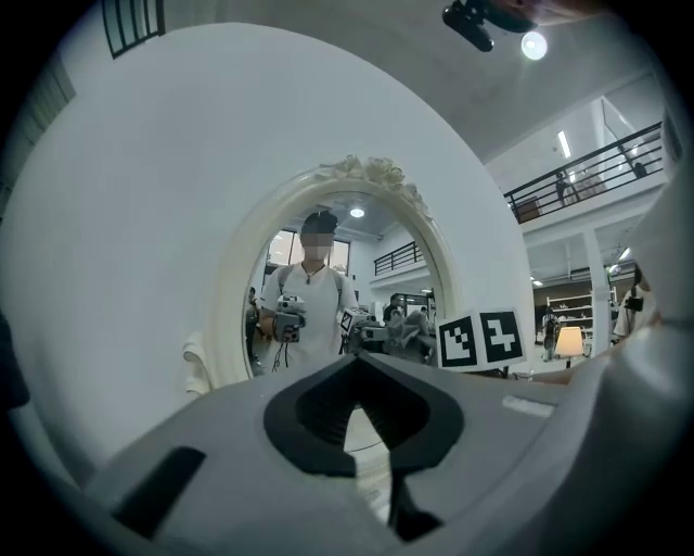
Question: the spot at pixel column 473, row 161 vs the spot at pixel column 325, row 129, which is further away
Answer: spot at pixel column 473, row 161

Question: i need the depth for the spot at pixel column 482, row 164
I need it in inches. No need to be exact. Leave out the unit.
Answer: 38

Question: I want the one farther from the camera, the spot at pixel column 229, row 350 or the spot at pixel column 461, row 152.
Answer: spot at pixel column 461, row 152

